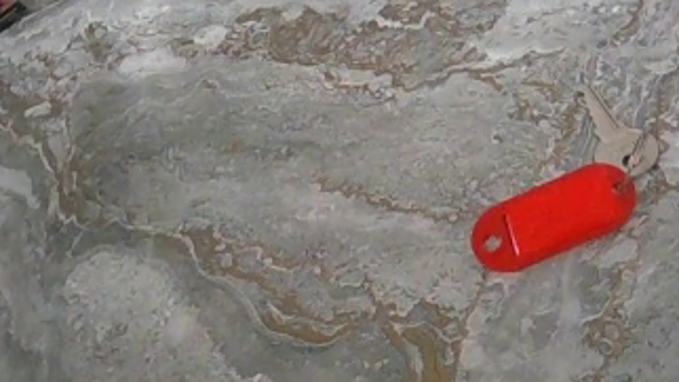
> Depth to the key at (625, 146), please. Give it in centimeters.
24.1 cm
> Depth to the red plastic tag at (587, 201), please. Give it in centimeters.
23.3 cm
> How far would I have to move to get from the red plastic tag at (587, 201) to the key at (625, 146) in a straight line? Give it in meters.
0.023 m
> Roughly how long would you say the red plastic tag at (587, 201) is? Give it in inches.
1.9 in
